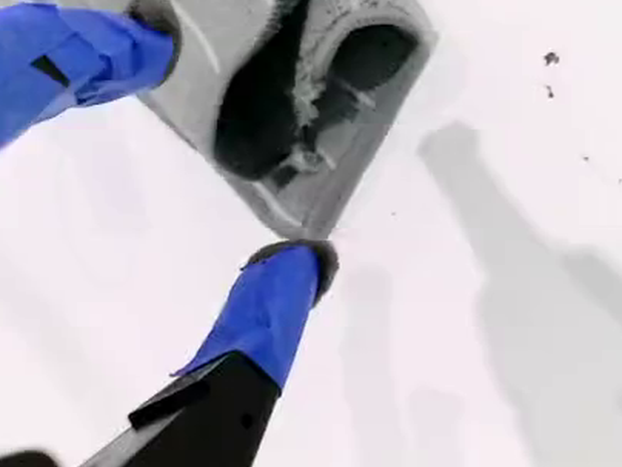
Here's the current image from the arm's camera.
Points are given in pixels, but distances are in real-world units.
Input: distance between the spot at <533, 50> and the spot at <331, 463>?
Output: 15.3 centimeters
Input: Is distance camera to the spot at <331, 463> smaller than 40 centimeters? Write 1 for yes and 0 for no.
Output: 1
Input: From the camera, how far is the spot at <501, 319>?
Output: 19.6 centimeters
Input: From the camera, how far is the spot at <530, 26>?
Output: 17.3 centimeters
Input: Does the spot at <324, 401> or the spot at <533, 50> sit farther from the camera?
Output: the spot at <324, 401>
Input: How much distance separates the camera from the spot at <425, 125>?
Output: 19.9 centimeters
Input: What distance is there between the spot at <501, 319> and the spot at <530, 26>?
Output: 8.1 centimeters
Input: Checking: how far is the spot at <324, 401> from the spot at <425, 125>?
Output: 10.3 centimeters
